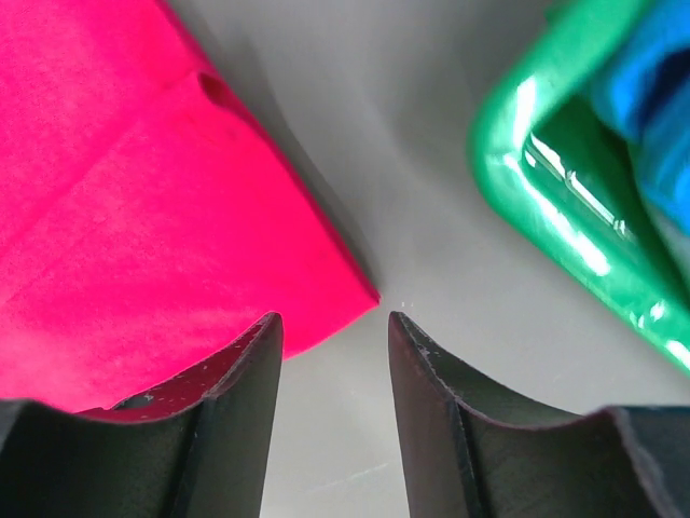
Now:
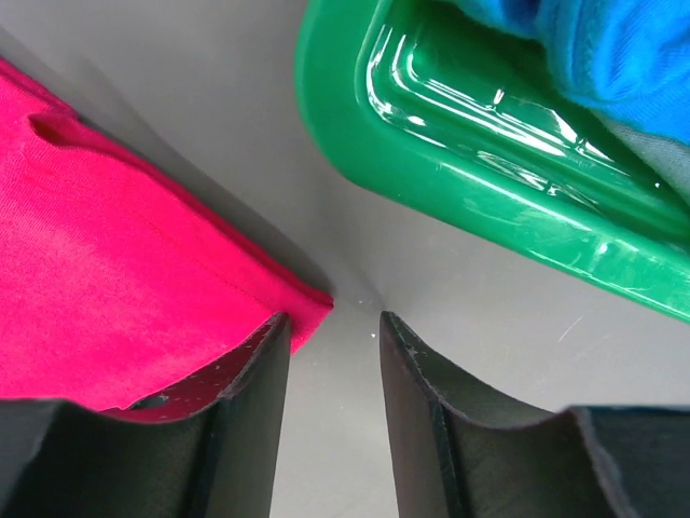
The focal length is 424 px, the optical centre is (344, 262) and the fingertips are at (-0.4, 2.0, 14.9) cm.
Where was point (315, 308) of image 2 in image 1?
[363, 301]
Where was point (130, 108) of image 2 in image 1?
[267, 87]
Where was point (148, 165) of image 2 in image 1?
[270, 137]
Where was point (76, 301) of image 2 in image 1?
[152, 237]
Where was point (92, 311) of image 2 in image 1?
[164, 250]
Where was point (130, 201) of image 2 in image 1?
[244, 164]
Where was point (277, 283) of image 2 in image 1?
[342, 270]
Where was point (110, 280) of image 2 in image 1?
[193, 224]
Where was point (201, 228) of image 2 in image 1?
[295, 203]
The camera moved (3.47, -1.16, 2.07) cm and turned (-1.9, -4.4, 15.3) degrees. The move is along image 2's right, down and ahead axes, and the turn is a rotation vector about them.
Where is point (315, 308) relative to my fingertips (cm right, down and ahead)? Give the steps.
In image 1: (363, 301)
Lens distortion: small
With the camera's turn undone = (363, 301) rotated by (1.9, 4.4, -15.3) degrees = (403, 276)
Parallax in x = 403 - 315 = 88 px
Pixels from centre = 403 - 344 = 59 px
Depth = (focal length * move right - pixels from centre * move ahead) / parallax = (424 * 3.47 - 59 * 2.07) / 88 = (1471.28 - 122.13) / 88 = 1349.15 / 88 = 15.3 cm
Right of the camera = (x - centre x) * depth / focal length = (315 - 344) * 15.3 / 424 = -1.0 cm
Down from the camera = (y - centre y) * depth / focal length = (308 - 262) * 15.3 / 424 = 1.7 cm
From the fingertips = (right, down, depth) - fingertips = (-1.0, 1.7, 15.3) - (-0.4, 2.0, 14.9) = (-0.6, -0.3, 0.4) cm
Between the fingers? maybe
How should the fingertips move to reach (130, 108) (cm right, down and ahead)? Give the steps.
In image 1: (267, 87)
Lens distortion: small
With the camera's turn undone = (267, 87) rotated by (1.9, 4.4, -15.3) degrees = (254, 96)
Parallax in x = 254 - 130 = 124 px
Pixels from centre = 254 - 344 = -90 px
Depth = (focal length * move right - pixels from centre * move ahead) / parallax = (424 * 3.47 - (-90) * 2.07) / 124 = (1471.28 - (-186.3)) / 124 = 1657.58 / 124 = 13.4 cm
Right of the camera = (x - centre x) * depth / focal length = (130 - 344) * 13.4 / 424 = -6.8 cm
Down from the camera = (y - centre y) * depth / focal length = (108 - 262) * 13.4 / 424 = -4.9 cm
From the fingertips = (right, down, depth) - fingertips = (-6.8, -4.9, 13.4) - (-0.4, 2.0, 14.9) = (-6.4, -6.9, -1.5) cm
Between the fingers? no
